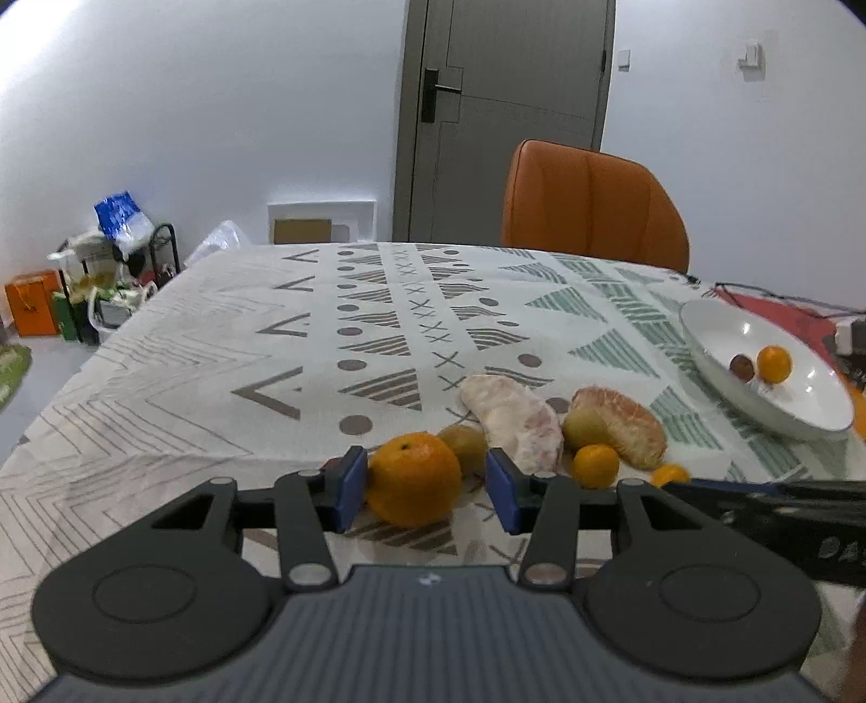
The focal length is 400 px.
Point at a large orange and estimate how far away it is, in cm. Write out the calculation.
Location: (414, 476)
Endpoints: (413, 433), (413, 528)
Apparent span = 528 − 433 = 95 px
Actual span ≈ 4.0 cm
Distance from the camera = focal length × actual span ÷ apparent span = 400 × 4.0 ÷ 95 = 16.8 cm
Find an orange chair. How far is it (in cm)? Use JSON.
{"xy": [593, 209], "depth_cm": 75.6}
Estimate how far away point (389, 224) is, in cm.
160.5
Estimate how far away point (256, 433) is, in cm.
20.0
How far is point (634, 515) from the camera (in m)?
0.075
